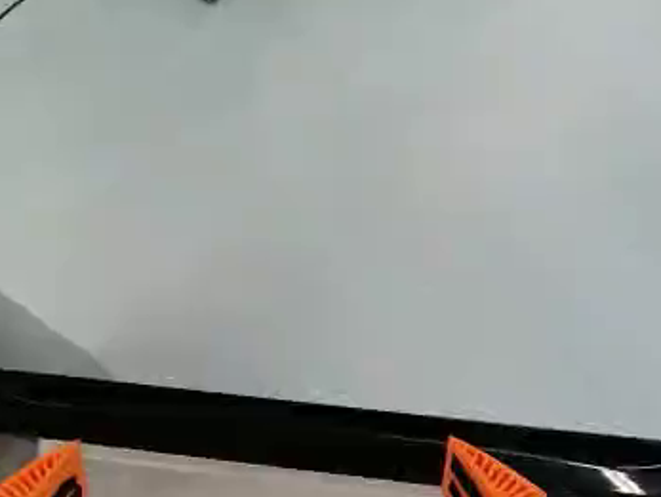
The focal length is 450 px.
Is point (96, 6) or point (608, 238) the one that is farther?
point (96, 6)

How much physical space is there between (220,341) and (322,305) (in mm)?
267

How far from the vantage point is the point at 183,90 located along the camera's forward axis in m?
1.470

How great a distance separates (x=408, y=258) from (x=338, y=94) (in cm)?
56.9

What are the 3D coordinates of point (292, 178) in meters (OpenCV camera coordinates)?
(-0.107, -0.185, 1.323)

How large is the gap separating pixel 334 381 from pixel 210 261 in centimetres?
44.5

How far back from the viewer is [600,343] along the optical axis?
111.6 centimetres

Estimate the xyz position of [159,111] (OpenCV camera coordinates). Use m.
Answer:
(-0.515, -0.405, 1.426)

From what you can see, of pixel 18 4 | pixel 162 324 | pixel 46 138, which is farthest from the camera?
pixel 18 4

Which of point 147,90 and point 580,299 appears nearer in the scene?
point 580,299

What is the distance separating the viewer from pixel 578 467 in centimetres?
24.9

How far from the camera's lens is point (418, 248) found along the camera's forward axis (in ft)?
4.012

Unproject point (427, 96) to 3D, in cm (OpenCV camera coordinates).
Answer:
(26.7, -41.6, 148.2)

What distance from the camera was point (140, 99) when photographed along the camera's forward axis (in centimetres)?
144.6

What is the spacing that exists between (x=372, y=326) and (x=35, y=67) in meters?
1.364

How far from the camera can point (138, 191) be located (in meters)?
1.279

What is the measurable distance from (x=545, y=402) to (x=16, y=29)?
195.6cm

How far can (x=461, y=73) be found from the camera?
1.529 meters

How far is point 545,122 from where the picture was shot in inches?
56.80

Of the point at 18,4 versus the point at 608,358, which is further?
the point at 18,4

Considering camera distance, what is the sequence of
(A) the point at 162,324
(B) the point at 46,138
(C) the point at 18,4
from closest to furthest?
(A) the point at 162,324 → (B) the point at 46,138 → (C) the point at 18,4

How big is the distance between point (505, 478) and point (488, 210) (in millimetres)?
1207

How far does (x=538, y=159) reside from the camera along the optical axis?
1.379m
